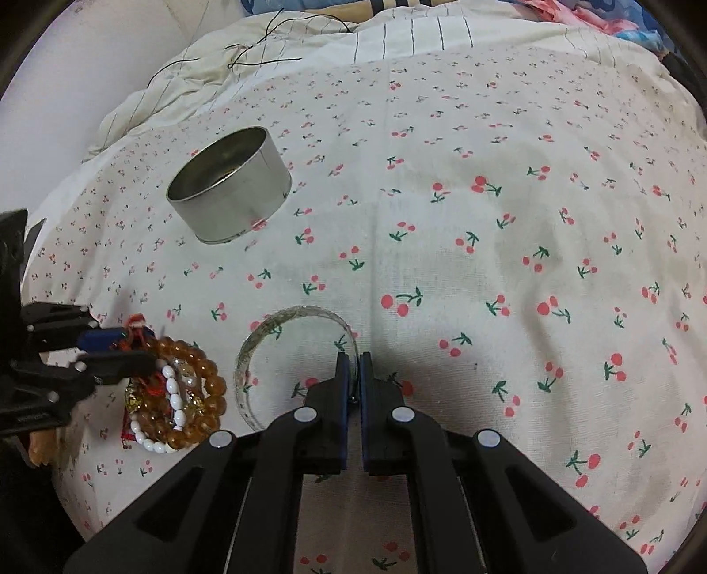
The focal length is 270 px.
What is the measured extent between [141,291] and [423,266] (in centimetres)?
23.1

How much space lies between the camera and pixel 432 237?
0.132 meters

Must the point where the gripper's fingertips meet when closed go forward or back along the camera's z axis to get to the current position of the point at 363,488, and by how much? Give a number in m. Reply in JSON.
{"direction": "back", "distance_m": 0.044}

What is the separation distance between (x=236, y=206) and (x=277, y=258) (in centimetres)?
5.9

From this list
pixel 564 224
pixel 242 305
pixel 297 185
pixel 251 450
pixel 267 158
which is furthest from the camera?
pixel 297 185

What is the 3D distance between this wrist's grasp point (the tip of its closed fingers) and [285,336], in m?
0.039

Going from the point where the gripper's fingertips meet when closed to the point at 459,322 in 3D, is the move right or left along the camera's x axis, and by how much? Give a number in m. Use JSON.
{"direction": "right", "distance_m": 0.044}

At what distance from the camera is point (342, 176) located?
17.8cm

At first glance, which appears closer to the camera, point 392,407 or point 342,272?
point 392,407

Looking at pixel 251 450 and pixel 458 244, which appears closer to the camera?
pixel 251 450

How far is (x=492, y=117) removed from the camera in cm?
16.7

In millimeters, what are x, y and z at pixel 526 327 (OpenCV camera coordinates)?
(75, 14, 102)

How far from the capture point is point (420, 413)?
0.079 metres

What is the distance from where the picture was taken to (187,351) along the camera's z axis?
0.141 metres

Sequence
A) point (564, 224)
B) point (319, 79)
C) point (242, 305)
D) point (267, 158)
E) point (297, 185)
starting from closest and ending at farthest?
point (564, 224) < point (242, 305) < point (267, 158) < point (297, 185) < point (319, 79)

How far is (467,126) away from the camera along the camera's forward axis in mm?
169

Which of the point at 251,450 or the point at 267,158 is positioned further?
the point at 267,158

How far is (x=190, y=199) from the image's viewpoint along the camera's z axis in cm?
15.5

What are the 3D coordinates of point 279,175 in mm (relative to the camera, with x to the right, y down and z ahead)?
(-58, -93, 189)

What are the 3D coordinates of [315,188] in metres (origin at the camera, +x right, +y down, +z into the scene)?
(-0.029, -0.079, 0.186)

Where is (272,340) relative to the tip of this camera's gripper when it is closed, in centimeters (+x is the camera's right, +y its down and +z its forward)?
(-4.3, -1.4, 0.3)

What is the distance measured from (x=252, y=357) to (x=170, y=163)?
38.5cm

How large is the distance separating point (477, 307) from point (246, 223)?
165 mm

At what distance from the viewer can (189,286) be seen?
0.168 metres

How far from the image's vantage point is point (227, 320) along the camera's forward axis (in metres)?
0.145

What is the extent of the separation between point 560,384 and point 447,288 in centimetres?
6.7

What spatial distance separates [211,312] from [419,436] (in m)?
0.137
